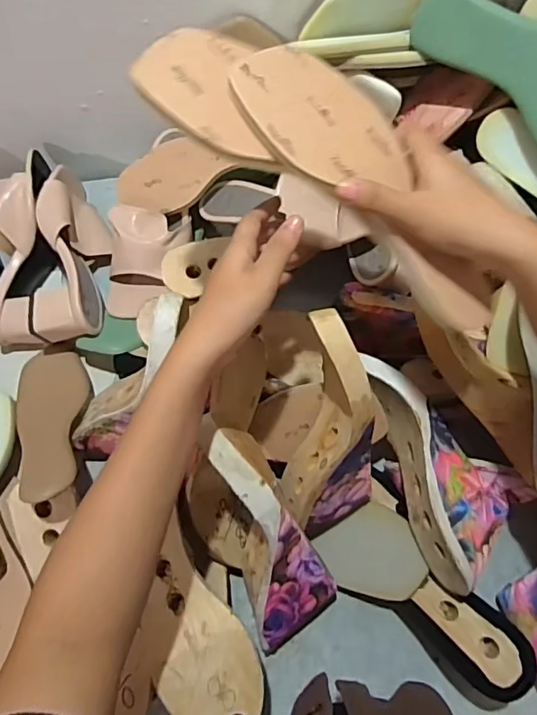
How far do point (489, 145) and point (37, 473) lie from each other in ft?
1.737

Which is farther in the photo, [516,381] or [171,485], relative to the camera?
[516,381]

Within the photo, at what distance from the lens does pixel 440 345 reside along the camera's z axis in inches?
18.20

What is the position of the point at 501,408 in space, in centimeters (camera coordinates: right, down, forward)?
(20.6, 4.4, 46.5)

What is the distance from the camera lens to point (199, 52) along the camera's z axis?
1.170ft

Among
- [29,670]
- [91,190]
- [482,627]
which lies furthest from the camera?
[91,190]

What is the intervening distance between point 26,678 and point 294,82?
39.5 cm

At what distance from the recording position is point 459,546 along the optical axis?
447 millimetres

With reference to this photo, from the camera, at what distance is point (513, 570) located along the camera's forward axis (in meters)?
0.544

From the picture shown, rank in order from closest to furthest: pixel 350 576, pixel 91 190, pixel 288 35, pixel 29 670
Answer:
1. pixel 29 670
2. pixel 288 35
3. pixel 91 190
4. pixel 350 576

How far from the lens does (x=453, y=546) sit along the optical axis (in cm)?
44.6

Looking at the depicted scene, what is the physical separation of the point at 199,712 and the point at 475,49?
1.977ft

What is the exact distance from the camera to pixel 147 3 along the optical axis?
1.669 feet

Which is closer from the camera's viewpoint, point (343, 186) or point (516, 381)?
point (343, 186)

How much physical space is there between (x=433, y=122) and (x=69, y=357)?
47.4 centimetres

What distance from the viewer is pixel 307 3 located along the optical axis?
0.523 metres

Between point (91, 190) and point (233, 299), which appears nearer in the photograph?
point (233, 299)

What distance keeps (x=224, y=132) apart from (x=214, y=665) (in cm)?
42.2

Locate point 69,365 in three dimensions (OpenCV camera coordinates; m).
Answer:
(-0.226, 0.009, 0.608)

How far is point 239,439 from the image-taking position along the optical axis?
1.420ft

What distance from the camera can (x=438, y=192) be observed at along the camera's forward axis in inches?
12.81

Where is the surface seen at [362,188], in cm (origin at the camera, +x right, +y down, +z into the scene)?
(6.1, -11.0, 34.0)

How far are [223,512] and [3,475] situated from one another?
24.4 centimetres
